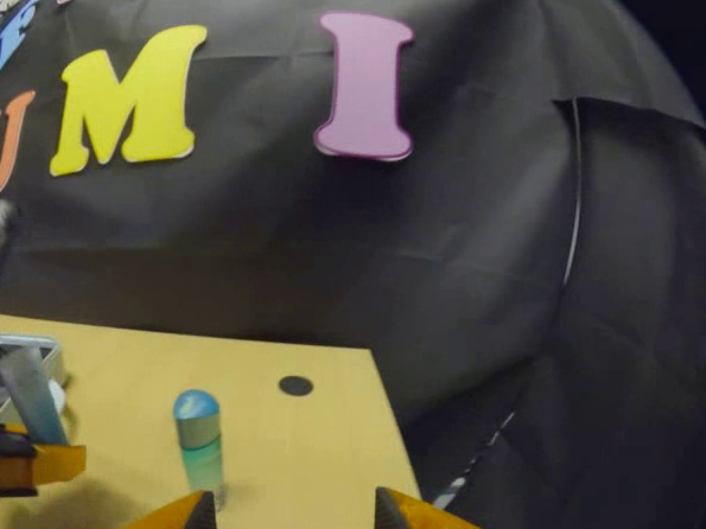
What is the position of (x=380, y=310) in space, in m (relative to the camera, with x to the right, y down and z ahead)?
(0.054, 0.098, 0.758)

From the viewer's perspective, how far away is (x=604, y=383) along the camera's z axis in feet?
2.106

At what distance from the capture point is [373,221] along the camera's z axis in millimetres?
713

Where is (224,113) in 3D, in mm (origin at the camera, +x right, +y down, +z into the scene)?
(-210, -326, 640)

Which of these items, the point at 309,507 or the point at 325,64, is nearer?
the point at 309,507

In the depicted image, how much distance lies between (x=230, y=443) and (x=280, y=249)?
40.4 cm

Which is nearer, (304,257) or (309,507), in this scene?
(309,507)

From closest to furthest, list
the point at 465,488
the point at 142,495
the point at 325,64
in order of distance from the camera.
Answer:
the point at 142,495
the point at 325,64
the point at 465,488

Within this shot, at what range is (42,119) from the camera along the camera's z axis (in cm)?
60.0

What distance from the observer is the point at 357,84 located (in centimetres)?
64.1

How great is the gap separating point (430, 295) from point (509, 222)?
239mm

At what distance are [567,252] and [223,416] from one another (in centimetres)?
78.7

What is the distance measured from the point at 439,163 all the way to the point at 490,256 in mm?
227

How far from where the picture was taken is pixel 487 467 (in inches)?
34.93

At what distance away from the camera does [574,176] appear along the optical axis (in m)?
0.754

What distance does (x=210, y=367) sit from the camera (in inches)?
23.94

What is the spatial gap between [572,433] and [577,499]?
170mm

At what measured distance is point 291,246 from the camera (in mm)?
709

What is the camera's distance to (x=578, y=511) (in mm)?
572

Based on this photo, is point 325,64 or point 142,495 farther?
point 325,64

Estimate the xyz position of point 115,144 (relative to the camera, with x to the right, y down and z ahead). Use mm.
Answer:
(-436, -303, 637)

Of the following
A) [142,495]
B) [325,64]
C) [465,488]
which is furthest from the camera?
[465,488]

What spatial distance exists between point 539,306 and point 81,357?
94.9 centimetres
